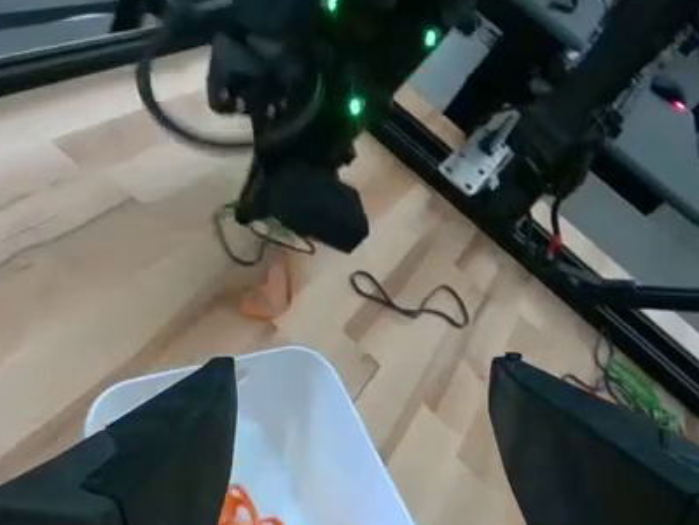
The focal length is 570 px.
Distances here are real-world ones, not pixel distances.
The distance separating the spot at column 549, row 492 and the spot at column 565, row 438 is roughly 1 centimeter.
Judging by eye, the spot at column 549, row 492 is 9 centimeters from the camera.
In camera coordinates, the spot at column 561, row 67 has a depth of 92 centimeters.
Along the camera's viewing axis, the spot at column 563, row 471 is 8 centimeters out.
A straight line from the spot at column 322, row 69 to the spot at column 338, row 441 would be 21 centimeters long.
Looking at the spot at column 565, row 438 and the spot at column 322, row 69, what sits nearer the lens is the spot at column 565, row 438.
